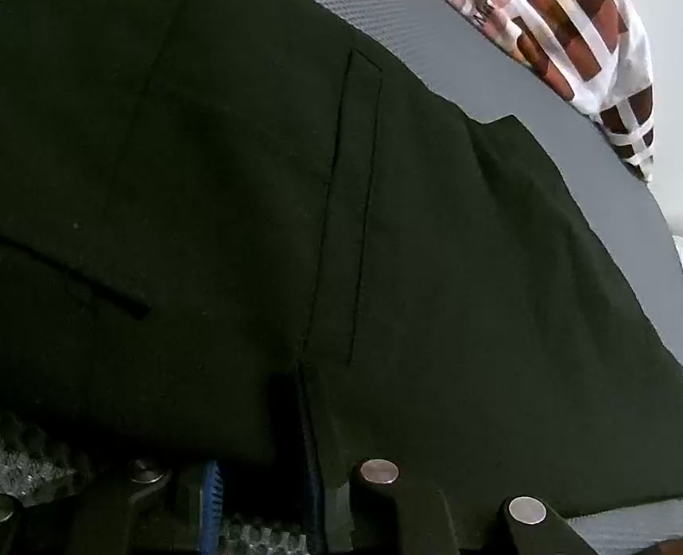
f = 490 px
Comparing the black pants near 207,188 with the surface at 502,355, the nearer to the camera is the black pants near 207,188.
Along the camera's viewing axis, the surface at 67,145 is 0.092 metres out.
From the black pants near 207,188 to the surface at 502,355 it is 0.144 metres.
